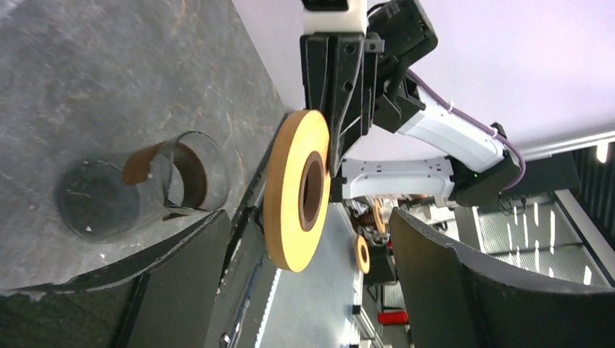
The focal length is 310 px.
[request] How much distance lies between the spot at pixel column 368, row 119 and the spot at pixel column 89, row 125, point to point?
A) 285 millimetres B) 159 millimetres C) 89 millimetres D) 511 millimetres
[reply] A
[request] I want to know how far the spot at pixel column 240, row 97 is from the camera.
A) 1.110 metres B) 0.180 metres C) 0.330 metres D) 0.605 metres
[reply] D
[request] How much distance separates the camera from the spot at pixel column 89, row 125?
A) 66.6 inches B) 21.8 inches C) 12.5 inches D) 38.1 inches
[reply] C
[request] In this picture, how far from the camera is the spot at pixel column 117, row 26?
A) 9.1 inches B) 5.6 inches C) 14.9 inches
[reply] C
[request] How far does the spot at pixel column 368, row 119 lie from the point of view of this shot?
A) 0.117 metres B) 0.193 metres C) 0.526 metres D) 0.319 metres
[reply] D
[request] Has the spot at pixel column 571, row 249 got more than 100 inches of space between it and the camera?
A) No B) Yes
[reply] B
